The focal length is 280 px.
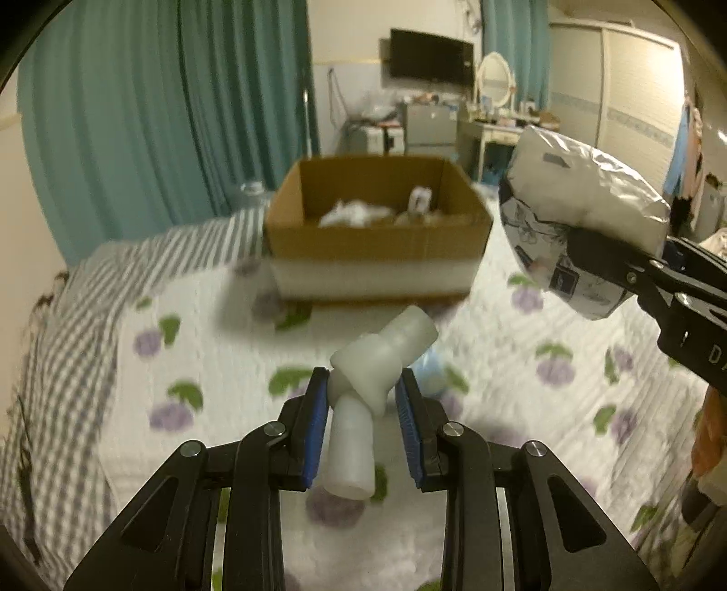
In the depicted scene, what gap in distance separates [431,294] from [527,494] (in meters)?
0.251

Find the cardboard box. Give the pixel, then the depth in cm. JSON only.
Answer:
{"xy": [376, 237], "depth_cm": 23.0}

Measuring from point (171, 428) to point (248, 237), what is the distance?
288 mm

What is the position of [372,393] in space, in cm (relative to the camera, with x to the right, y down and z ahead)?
(0.4, 3.4, 10.7)

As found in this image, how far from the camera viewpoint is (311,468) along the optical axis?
0.224 feet

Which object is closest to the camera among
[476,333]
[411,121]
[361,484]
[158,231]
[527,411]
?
[361,484]

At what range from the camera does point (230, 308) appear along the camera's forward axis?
288 mm

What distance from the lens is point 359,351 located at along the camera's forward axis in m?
0.113

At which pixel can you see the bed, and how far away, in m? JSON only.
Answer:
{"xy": [191, 345], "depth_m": 0.252}

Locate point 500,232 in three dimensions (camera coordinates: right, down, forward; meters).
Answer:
(0.217, -0.117, 0.393)

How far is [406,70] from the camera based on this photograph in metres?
1.512

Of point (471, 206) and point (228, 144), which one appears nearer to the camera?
point (471, 206)

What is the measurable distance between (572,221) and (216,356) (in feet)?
0.977

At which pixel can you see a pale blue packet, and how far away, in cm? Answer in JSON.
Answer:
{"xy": [430, 368], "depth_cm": 25.0}

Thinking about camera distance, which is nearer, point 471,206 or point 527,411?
point 527,411

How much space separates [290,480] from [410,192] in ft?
1.291

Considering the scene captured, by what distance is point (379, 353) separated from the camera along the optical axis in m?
0.114

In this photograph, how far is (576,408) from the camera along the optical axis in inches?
7.59

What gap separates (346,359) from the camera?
110mm

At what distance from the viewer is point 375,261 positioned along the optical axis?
0.251m
